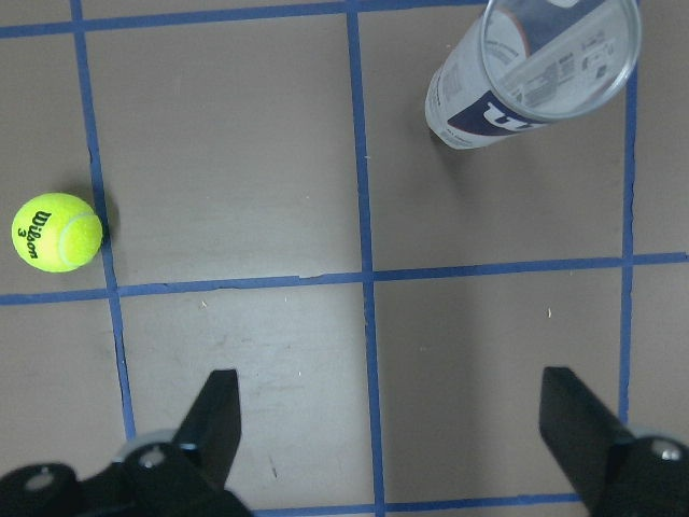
Q1. what is distance of point (154, 168) to the camera
Answer in a sentence.
A1. Along the camera's viewing axis, point (154, 168) is 18.0 inches out.

Q2. what is distance of point (188, 58) to the camera
Answer in a sentence.
A2. Along the camera's viewing axis, point (188, 58) is 17.4 inches out.

Q3. what is distance of point (356, 39) to the camera
Answer in a sentence.
A3. Along the camera's viewing axis, point (356, 39) is 17.3 inches out.

Q4. what is distance of point (146, 175) to the camera
Answer in a sentence.
A4. Along the camera's viewing axis, point (146, 175) is 18.1 inches out.

Q5. what is distance of point (420, 189) to the camera
Answer in a sentence.
A5. Along the camera's viewing axis, point (420, 189) is 18.1 inches out.

Q6. what is distance of point (364, 228) to the camera
Answer in a sentence.
A6. Along the camera's viewing axis, point (364, 228) is 18.3 inches out.

Q7. Please determine how far apart point (356, 39) and point (420, 189) are. Answer in a sentence.
A7. The direct distance between point (356, 39) and point (420, 189) works out to 5.6 inches.

Q8. Point (267, 24): more than 9 inches from the lens or not? Return a boolean.
A8. true

